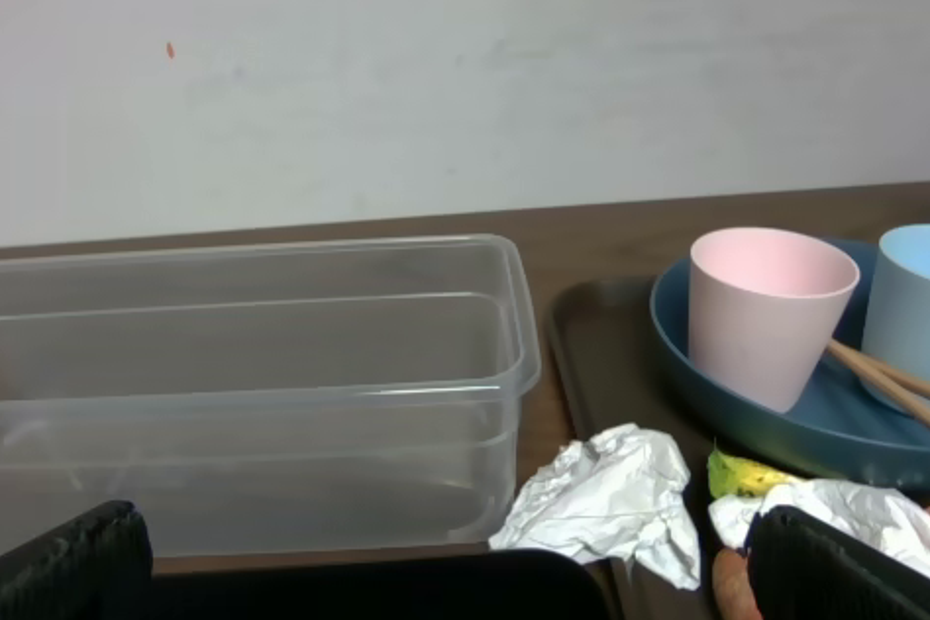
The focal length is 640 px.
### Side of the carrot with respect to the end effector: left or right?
Right.

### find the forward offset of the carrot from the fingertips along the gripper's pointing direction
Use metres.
0.095 m.

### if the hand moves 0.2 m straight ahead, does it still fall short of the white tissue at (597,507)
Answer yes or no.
No.

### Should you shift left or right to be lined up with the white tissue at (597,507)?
Right.

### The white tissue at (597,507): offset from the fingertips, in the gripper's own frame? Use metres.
Right: 0.060 m, then down: 0.109 m, then forward: 0.125 m.

